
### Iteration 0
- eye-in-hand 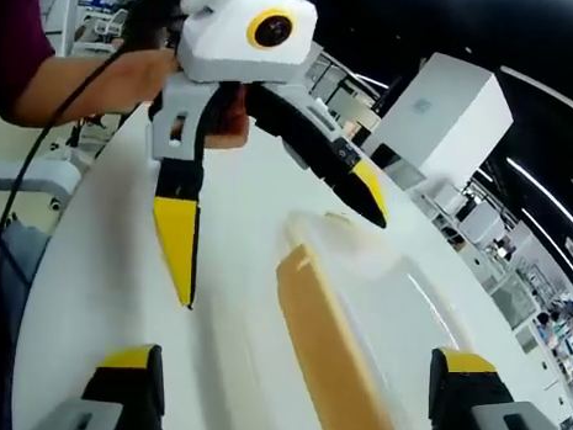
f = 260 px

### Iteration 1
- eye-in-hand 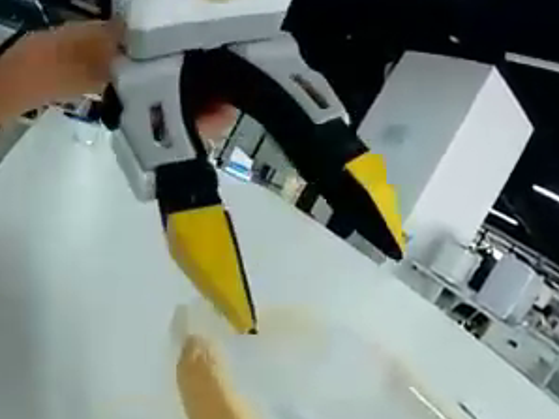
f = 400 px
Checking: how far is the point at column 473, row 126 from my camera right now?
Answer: 3161 mm
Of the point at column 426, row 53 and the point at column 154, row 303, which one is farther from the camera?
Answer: the point at column 426, row 53
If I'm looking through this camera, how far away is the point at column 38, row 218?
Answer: 388 mm
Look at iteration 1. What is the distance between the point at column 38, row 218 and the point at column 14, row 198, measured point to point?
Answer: 63 mm
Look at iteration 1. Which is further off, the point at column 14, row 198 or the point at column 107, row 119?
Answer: the point at column 14, row 198
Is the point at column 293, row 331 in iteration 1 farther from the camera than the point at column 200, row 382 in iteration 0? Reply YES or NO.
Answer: YES
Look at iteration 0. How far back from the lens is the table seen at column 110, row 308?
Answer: 122 mm
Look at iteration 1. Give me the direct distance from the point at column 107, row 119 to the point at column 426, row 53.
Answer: 4222 mm
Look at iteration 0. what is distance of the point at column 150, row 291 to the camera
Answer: 150 mm
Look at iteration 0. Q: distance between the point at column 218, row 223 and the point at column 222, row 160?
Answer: 150 mm
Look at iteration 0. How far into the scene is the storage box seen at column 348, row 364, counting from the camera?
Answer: 88 mm
